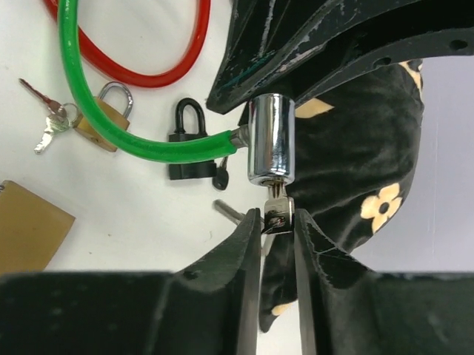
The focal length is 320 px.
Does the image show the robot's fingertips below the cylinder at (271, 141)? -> yep
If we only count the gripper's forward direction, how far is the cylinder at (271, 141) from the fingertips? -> around 0.8 inches
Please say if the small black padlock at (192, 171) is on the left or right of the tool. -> left
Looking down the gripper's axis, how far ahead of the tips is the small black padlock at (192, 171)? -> around 5.3 inches
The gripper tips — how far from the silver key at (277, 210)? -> around 0.4 inches
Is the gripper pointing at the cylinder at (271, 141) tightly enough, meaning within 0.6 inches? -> nope
